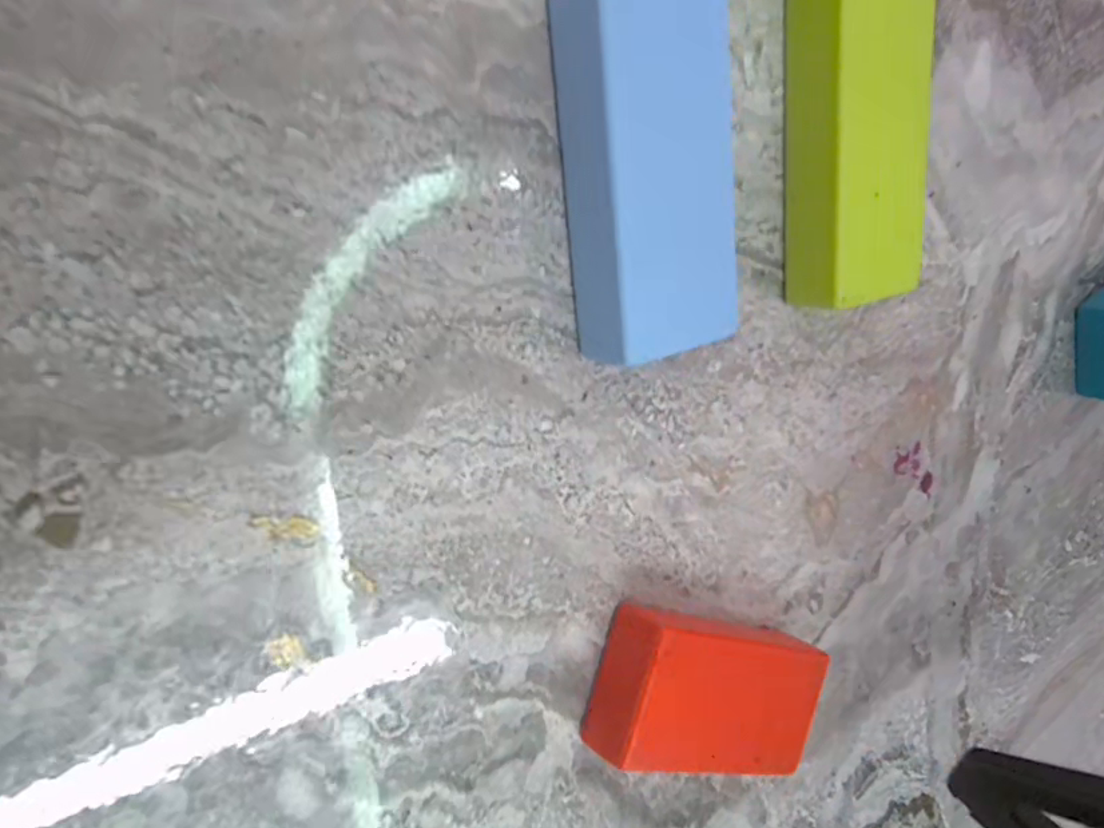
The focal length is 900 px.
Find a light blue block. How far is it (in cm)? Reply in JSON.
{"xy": [632, 18], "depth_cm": 14.5}
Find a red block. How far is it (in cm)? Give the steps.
Pixel: (703, 692)
Opposite edges: (690, 771), (719, 622)
Size in pixels = sqrt((719 - 690)**2 + (771 - 622)**2) = 152 px
True size ~ 3.2 cm
Distance from the camera = focal length * true size / size in pixels = 900 * 3.2 / 152 = 18.9 cm
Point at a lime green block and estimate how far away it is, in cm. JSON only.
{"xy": [856, 12], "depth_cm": 17.5}
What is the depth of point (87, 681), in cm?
13.3
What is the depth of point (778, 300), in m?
0.201
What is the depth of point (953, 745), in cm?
29.4
